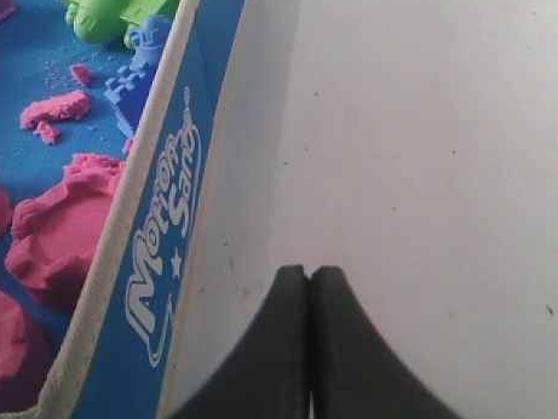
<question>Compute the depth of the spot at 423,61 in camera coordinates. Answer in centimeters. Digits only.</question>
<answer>37.3</answer>
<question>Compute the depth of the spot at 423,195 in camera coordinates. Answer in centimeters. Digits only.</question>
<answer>30.3</answer>
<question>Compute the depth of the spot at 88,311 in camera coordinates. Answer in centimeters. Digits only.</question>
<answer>20.6</answer>
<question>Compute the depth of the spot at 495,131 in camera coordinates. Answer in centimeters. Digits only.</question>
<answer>32.7</answer>
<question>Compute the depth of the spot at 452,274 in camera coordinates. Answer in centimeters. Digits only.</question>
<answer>27.3</answer>
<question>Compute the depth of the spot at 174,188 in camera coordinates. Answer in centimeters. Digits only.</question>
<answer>28.0</answer>
